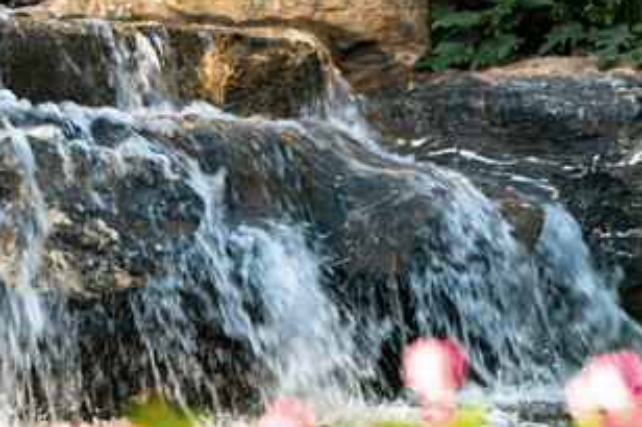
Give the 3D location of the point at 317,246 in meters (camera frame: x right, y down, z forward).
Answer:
(-0.01, 0.15, 5.82)

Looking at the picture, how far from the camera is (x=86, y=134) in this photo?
5.32 m

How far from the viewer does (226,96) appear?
7.40 metres

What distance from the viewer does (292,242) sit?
575cm

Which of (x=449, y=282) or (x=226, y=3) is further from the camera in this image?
(x=226, y=3)

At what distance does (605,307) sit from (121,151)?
9.23 feet

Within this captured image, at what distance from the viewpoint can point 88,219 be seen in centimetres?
501

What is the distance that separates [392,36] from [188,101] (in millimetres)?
1820

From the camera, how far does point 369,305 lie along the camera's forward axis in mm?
5841

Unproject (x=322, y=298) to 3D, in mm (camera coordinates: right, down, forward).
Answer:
(4, 377, 5693)

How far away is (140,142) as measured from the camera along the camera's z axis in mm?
5440

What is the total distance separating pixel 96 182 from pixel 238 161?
851 mm

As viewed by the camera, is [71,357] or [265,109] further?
[265,109]

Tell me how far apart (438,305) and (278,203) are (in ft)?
2.90

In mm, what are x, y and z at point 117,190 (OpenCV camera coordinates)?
(-827, -94, 5196)

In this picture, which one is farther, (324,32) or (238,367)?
(324,32)

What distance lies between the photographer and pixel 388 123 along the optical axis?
7978 millimetres

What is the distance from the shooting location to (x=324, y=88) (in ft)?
25.5

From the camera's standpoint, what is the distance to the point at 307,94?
7.64 m

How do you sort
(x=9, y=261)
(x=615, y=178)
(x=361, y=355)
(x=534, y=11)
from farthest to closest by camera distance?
(x=534, y=11)
(x=615, y=178)
(x=361, y=355)
(x=9, y=261)

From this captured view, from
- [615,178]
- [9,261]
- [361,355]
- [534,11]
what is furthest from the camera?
[534,11]

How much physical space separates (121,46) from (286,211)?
1607mm

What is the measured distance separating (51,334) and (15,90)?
1.96 metres
